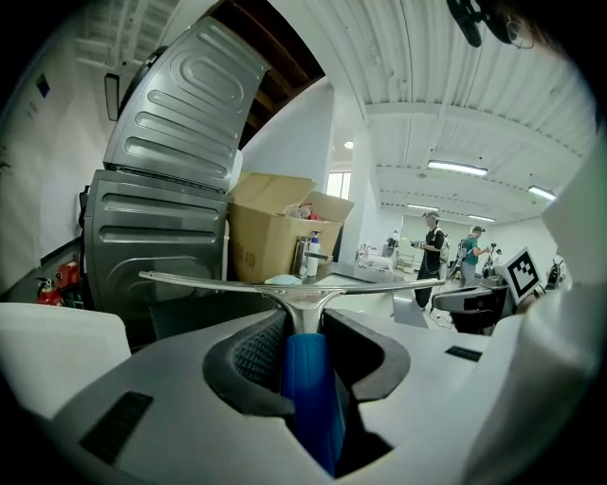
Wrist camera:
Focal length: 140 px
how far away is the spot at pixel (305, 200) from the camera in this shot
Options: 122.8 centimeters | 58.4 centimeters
122.8 centimeters
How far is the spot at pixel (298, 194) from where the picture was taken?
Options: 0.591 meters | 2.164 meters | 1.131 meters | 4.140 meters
0.591 meters
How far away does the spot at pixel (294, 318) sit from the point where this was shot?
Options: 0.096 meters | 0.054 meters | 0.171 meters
0.096 meters
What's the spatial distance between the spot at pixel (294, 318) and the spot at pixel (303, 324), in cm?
0.7 centimeters
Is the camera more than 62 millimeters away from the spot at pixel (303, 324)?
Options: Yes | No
Yes
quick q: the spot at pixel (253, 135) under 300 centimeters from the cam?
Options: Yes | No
Yes
